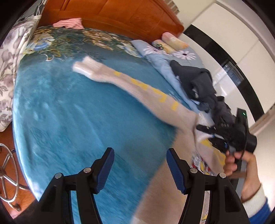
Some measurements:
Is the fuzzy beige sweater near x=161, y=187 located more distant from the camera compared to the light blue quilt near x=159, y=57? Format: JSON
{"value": false}
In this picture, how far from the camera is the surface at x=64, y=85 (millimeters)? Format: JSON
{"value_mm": 159}
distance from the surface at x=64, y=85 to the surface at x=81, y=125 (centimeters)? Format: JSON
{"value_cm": 9.4}
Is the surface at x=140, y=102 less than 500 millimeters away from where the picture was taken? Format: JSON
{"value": true}
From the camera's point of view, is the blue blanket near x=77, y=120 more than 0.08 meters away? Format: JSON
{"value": true}
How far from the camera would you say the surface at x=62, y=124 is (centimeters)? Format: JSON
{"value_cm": 12.7}
